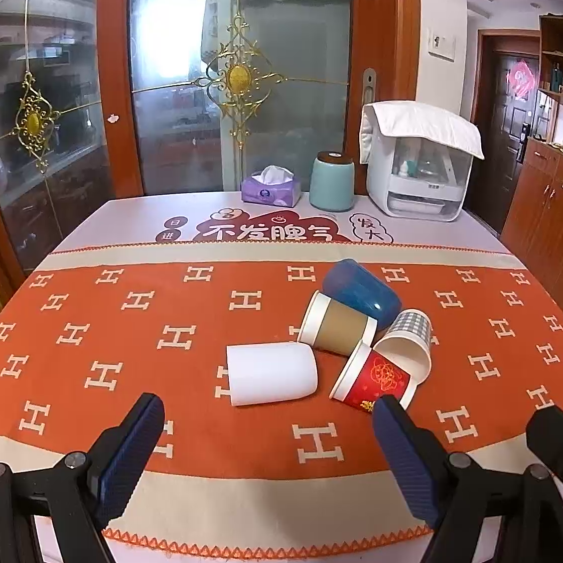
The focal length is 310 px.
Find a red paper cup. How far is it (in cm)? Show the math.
Pixel: (368, 376)
Endpoints: (363, 410), (389, 360)
Size in the image = sqrt((389 - 363)^2 + (410 - 360)^2) = 56 px
Physical size: about 6.0 cm
Distance = focal length * physical size / size in the image = 310 * 6.0 / 56 = 33.2 cm
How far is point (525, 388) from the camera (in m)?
0.349
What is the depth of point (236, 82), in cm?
72.3
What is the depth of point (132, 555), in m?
0.204
